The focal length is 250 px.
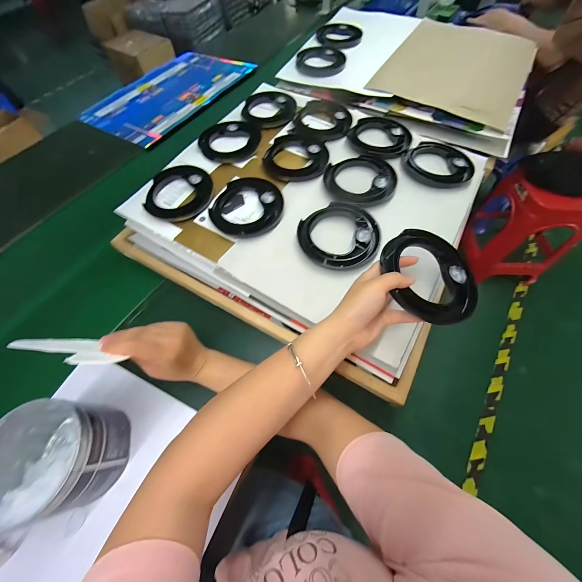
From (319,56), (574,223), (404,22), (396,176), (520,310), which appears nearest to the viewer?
(396,176)

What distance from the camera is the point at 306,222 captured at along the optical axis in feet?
1.41

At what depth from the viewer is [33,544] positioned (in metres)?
0.36

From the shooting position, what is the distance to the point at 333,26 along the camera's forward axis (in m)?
0.75

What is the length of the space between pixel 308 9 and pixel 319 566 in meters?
1.99

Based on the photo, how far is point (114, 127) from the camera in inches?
31.64

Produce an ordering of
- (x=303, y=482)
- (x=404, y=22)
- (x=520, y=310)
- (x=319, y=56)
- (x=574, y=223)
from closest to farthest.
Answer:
(x=303, y=482)
(x=319, y=56)
(x=404, y=22)
(x=574, y=223)
(x=520, y=310)

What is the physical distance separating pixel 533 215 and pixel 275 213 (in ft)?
3.78

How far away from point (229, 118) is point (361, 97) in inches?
12.84

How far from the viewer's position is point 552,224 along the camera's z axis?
3.269 feet

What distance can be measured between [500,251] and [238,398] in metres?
1.33

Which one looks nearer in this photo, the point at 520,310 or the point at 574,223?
the point at 574,223

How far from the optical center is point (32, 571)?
1.145 feet

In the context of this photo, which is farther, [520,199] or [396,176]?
[520,199]

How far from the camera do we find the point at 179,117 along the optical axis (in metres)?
0.82

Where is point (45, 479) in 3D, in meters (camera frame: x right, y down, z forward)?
(-0.287, 0.220, 0.296)

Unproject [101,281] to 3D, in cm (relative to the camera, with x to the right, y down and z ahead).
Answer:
(-42.0, -2.1, 56.2)

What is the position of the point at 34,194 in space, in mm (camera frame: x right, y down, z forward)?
(-685, -257, 675)

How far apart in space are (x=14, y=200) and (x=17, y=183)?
45 mm

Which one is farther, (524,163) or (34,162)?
(524,163)

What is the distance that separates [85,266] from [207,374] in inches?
16.05

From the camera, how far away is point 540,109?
0.92 meters

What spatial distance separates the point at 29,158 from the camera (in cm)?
69.0
